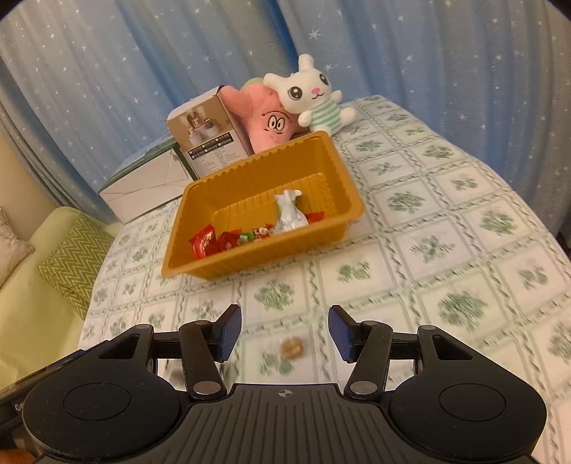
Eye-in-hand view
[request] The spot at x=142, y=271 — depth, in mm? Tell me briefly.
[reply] Maybe 464 millimeters.
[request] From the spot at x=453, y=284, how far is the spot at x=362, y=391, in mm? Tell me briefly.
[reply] About 242 millimeters apart.
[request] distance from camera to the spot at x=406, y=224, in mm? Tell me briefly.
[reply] Looks like 316 millimeters.
